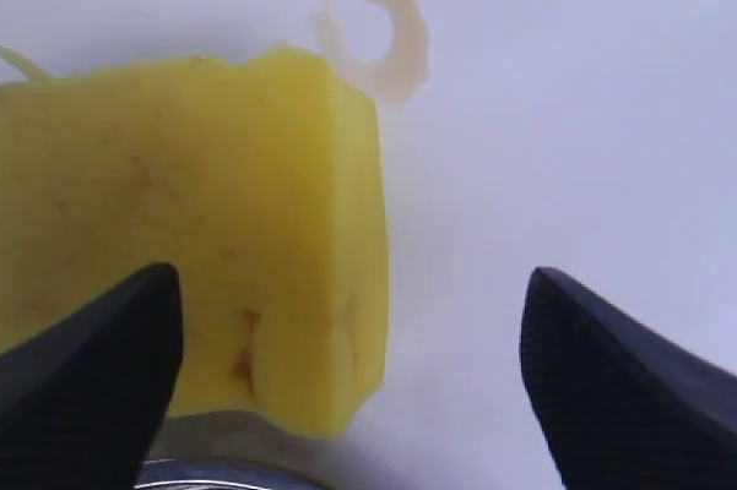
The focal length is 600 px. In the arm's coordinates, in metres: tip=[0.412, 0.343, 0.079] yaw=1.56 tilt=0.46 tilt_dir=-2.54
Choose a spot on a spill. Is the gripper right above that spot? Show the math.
Spill: pixel (384, 23)
Where the gripper would land: (416, 273)
Offset right in the picture ≈ -0.013 m
Offset up in the picture ≈ 0.088 m
Picture right, in the arm's axes = (cos(yaw), sin(yaw)) = (cos(1.56), sin(1.56)) = (0.011, 1.000)
Picture up, in the arm's axes = (-sin(yaw), cos(yaw)) = (-1.000, 0.011)
Move = offset right × picture right + offset up × picture up = -0.013 × (0.011, 1.000) + 0.088 × (-1.000, 0.011) = (-0.088, -0.012) m
Target = tip + move = (0.412, 0.343) + (-0.088, -0.012) = (0.324, 0.331) m
Length of the move = √((-0.088)² + (-0.012)²) = 0.089 m
Lined up (within 0.02 m)? 0.089 ≥ 0.02, so no
